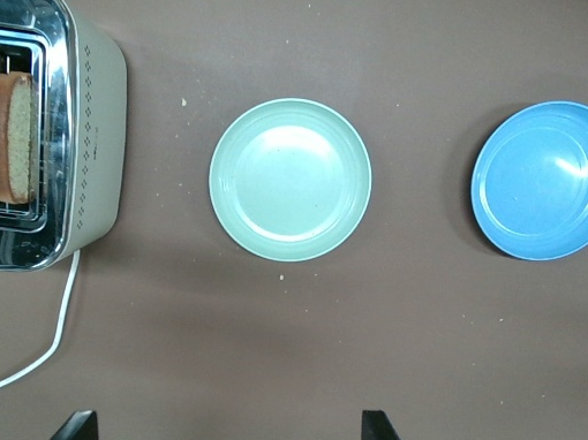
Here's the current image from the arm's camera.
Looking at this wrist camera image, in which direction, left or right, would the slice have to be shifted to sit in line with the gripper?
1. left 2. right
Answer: 2.
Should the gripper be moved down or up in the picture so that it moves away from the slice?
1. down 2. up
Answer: 1.
